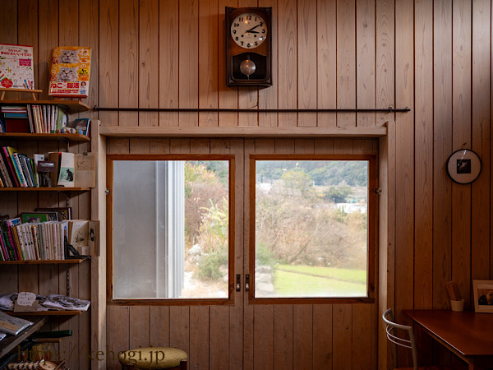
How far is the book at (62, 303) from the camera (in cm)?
244.0
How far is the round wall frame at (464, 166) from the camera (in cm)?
262.1
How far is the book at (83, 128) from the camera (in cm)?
249.0
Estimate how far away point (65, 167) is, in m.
2.430
